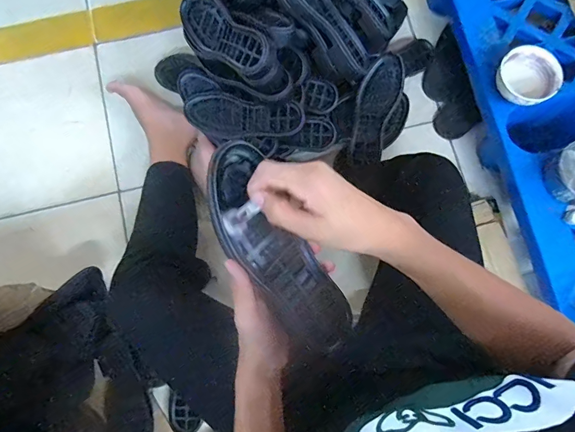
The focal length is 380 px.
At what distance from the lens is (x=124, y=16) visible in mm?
989

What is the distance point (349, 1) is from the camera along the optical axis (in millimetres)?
770

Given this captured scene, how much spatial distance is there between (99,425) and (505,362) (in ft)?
2.486

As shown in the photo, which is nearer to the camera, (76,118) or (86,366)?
(86,366)

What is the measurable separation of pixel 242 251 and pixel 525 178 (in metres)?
0.658

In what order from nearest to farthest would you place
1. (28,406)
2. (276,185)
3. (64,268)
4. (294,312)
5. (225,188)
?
1. (276,185)
2. (225,188)
3. (294,312)
4. (28,406)
5. (64,268)

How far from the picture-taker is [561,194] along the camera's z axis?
742 millimetres

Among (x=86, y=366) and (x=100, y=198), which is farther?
(x=100, y=198)

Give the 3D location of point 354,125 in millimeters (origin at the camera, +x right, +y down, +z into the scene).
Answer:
(146, -198, 830)

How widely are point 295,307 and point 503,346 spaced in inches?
8.18

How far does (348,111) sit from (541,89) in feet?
1.280

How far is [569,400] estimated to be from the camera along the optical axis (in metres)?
0.260

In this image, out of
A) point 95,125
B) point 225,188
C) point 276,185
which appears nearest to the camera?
point 276,185

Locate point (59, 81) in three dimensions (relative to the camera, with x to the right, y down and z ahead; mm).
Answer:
(-568, -334, 928)

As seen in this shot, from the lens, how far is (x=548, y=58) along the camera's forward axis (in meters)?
0.762

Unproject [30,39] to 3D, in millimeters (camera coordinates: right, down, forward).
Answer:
(-676, -461, 978)

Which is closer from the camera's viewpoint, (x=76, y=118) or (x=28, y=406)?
(x=28, y=406)

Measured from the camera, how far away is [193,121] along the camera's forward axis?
0.809 m

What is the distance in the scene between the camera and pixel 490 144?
32.89 inches

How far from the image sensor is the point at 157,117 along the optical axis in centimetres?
85.3

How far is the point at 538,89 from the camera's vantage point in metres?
0.792

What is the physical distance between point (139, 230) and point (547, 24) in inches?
38.39

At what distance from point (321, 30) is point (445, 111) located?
0.413 metres
